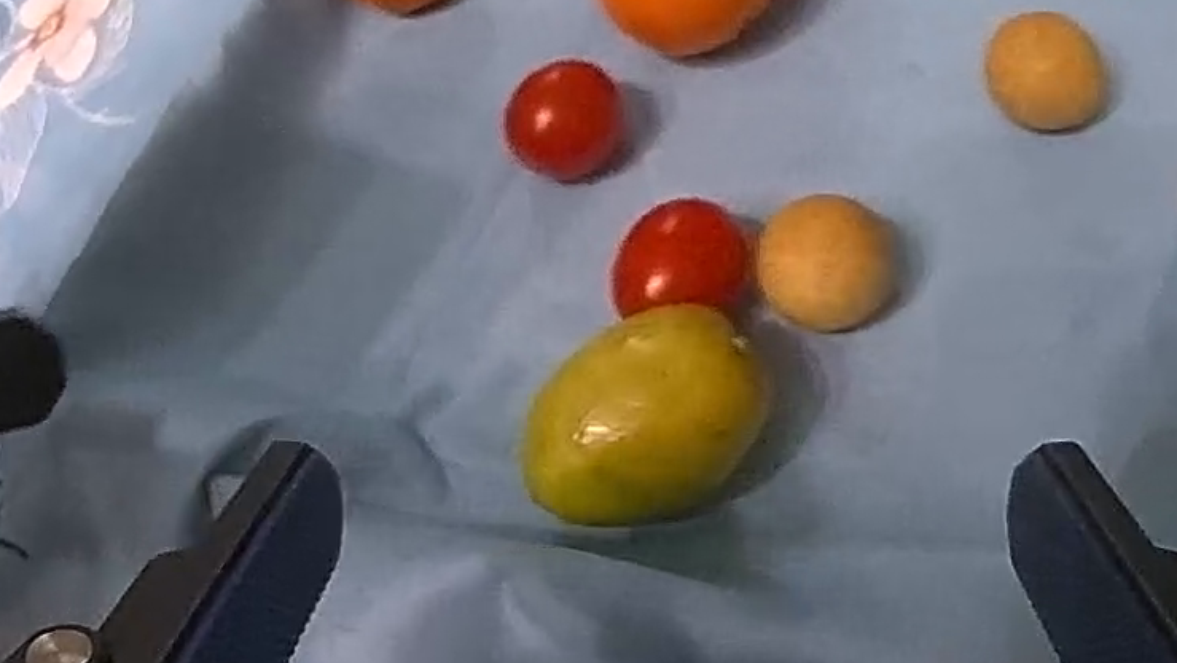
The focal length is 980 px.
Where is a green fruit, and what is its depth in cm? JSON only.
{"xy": [649, 419], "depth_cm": 15.7}
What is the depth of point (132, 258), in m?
0.223
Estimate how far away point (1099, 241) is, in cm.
18.6
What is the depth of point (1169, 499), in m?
0.141
